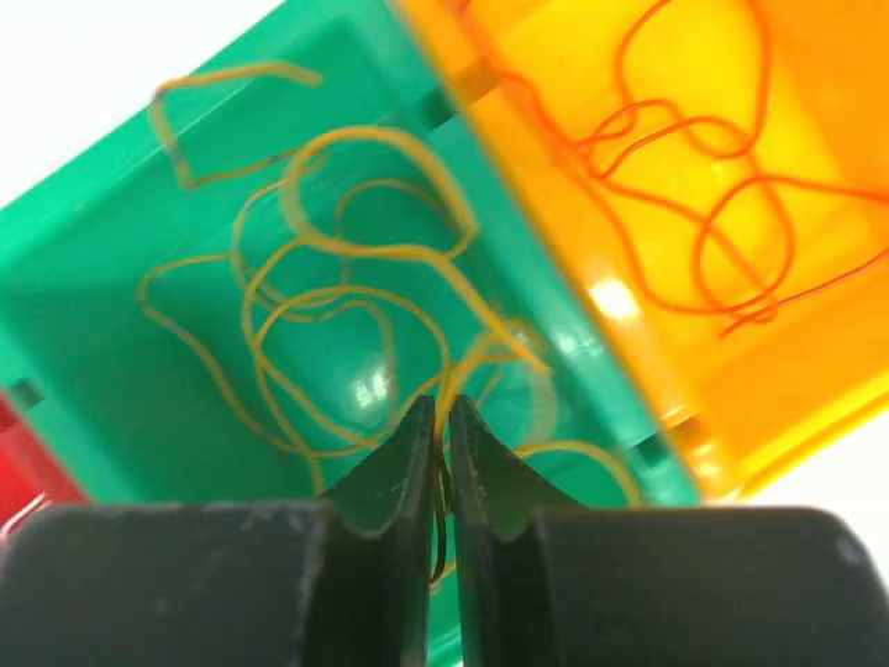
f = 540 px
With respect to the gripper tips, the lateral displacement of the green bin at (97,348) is 88 mm left.
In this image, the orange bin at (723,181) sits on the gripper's right.
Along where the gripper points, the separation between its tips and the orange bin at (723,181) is 75 mm.
